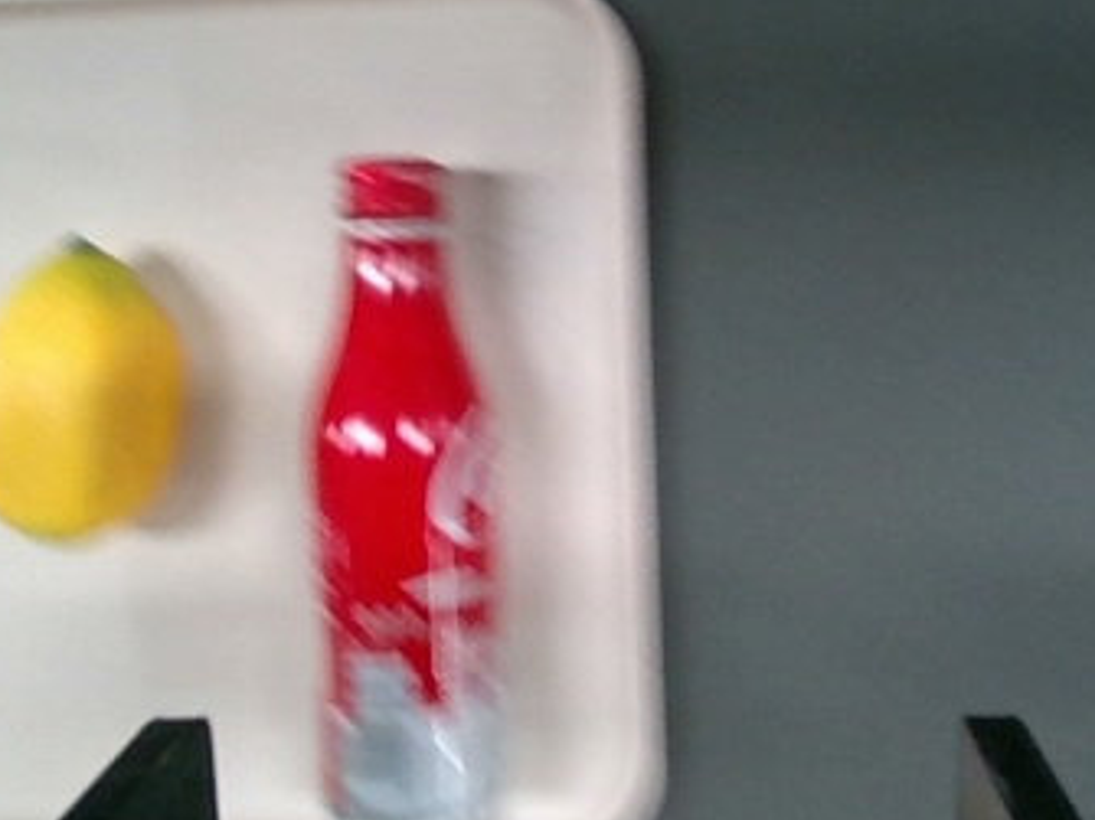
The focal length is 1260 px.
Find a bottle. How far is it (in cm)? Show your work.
Location: (400, 478)
Endpoints: (314, 499), (491, 494)
Apparent size = sqrt((491 - 314)^2 + (499 - 494)^2) = 177 px
Physical size: about 4.8 cm
Depth = focal length * physical size / apparent size = 1260 * 4.8 / 177 = 34.2 cm
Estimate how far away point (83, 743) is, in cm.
39.6
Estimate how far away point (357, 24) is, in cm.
37.8
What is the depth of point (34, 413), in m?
0.33
